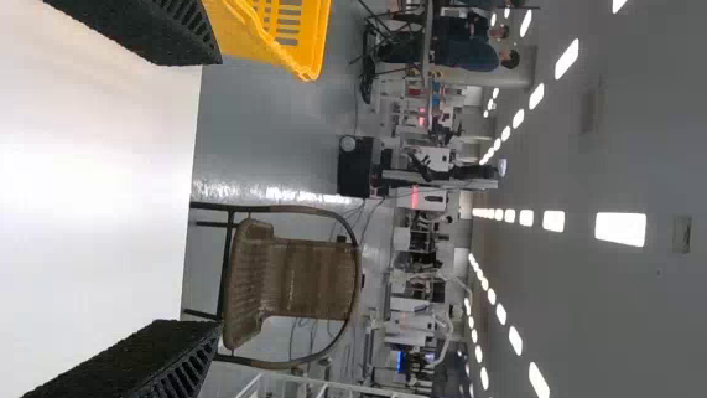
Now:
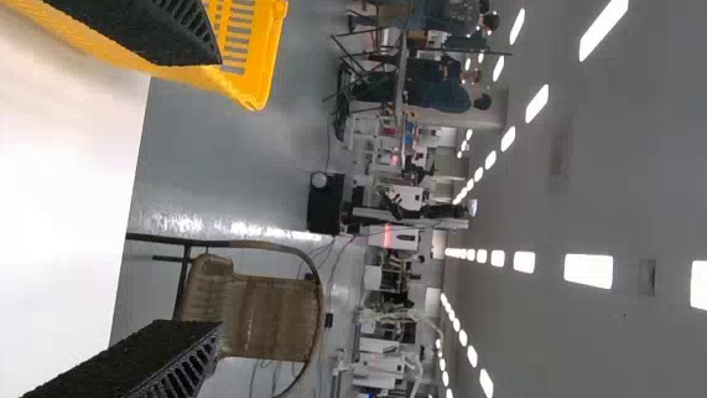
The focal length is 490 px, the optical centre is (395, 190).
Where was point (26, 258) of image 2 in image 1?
[110, 227]
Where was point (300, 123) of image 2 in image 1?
[327, 87]
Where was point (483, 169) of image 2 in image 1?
[510, 128]
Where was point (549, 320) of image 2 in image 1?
[579, 278]
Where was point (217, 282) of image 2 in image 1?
[259, 245]
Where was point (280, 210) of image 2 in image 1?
[310, 174]
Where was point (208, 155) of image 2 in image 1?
[242, 122]
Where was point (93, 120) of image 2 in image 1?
[157, 96]
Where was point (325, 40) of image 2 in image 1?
[349, 1]
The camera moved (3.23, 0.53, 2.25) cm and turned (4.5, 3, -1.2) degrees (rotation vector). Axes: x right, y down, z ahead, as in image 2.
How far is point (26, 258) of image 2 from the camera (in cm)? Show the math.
In image 1: (110, 227)
Lens distortion: small
With the camera's turn undone = (110, 227) rotated by (-4.5, -3, 1.2) degrees = (71, 261)
Disparity in x = 71 - 26 = 45 px
Pixels from centre = 71 - 395 = -324 px
Depth = (focal length · move right - pixels from centre · move ahead) / disparity = (490 · 3.23 - (-324) · 2.25) / 45 = (1582.7 - (-729)) / 45 = 2311.7 / 45 = 51.4 cm
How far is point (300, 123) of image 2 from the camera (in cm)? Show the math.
In image 1: (327, 87)
Lens distortion: small
With the camera's turn undone = (327, 87) rotated by (-4.5, -3, 1.2) degrees = (303, 124)
Disparity in x = 303 - 300 = 3 px, too small to triangulate
Estimated depth ≈ 406.8 cm
